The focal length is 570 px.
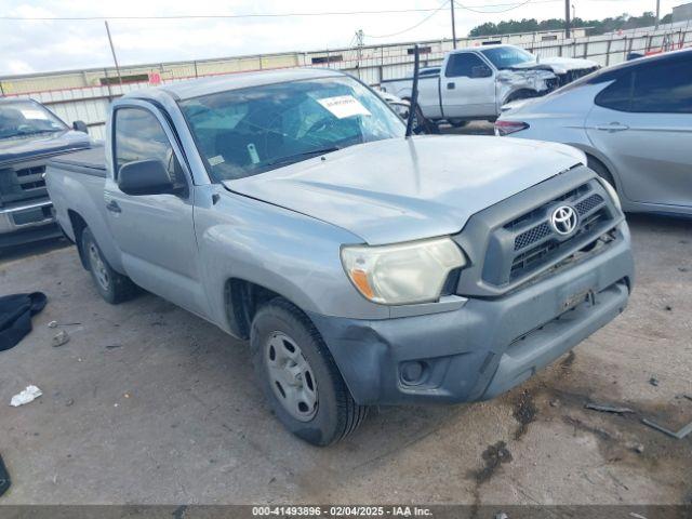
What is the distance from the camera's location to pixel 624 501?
2.42 meters

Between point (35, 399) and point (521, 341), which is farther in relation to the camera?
point (35, 399)

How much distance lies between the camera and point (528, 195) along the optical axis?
261 centimetres

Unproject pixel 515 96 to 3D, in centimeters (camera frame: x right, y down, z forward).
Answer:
(348, -334, 1180)

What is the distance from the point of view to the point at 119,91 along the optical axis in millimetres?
18844

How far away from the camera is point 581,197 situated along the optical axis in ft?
9.30

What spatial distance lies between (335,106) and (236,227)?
4.46 feet

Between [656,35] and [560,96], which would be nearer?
[560,96]

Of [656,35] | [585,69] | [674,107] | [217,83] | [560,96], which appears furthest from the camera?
[656,35]

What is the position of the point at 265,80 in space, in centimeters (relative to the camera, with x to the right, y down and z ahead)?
(-54, -121, 387)

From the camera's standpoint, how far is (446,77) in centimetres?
1283

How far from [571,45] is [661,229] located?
1741 centimetres

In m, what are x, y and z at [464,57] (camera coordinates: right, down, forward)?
(2.58, -4.39, 12.49)

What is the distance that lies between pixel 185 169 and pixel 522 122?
4010 millimetres

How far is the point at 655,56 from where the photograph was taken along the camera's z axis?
5207mm

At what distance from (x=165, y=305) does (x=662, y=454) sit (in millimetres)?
4094

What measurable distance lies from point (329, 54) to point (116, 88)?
15089mm

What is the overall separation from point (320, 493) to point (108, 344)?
265 cm

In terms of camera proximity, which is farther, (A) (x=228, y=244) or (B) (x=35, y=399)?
(B) (x=35, y=399)

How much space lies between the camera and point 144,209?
12.5 feet

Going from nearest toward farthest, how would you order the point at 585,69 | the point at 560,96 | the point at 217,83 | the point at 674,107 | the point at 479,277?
1. the point at 479,277
2. the point at 217,83
3. the point at 674,107
4. the point at 560,96
5. the point at 585,69

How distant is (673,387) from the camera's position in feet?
10.2

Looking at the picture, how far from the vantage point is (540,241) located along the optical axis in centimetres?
254
